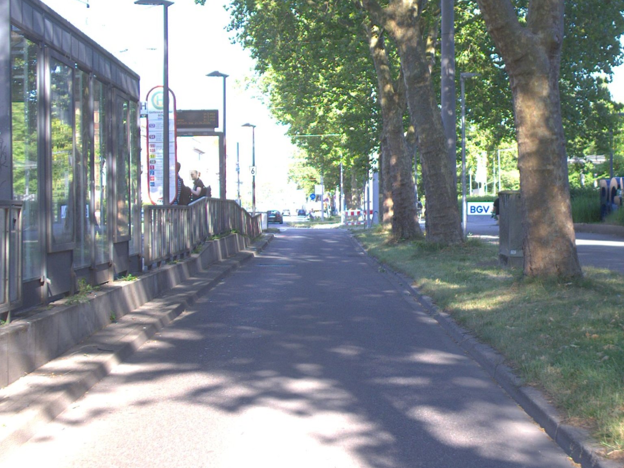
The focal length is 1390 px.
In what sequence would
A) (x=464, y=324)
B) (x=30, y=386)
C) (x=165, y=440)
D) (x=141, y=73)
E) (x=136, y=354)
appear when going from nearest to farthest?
(x=165, y=440) → (x=30, y=386) → (x=136, y=354) → (x=464, y=324) → (x=141, y=73)

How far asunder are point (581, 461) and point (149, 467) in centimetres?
253

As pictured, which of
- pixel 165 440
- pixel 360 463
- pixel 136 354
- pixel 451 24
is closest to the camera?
pixel 360 463

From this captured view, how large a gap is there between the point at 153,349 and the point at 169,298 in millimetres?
5052

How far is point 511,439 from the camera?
8.80m

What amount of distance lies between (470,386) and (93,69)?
6.27 metres

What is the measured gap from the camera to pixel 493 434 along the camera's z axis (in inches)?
354

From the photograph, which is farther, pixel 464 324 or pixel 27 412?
pixel 464 324

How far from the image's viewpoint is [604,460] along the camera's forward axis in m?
7.75

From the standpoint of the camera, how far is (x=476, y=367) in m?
12.5

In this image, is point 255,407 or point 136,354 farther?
point 136,354

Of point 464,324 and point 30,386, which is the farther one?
point 464,324

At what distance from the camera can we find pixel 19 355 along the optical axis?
10.2 m

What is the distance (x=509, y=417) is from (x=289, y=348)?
4.59 meters

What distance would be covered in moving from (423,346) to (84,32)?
4685mm

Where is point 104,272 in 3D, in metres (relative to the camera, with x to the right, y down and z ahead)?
(-2.30, 0.43, 15.48)

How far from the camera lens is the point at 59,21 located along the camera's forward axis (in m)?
13.1

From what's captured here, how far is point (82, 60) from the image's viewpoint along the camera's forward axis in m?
13.8

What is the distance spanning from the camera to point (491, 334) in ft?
46.2

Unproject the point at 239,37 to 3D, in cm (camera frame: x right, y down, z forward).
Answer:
(-282, -757, 5420)

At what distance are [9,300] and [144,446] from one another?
2586mm

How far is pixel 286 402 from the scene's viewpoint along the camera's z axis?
10.3 metres

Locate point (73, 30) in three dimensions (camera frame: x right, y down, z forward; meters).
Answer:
(-2.33, -1.97, 13.64)
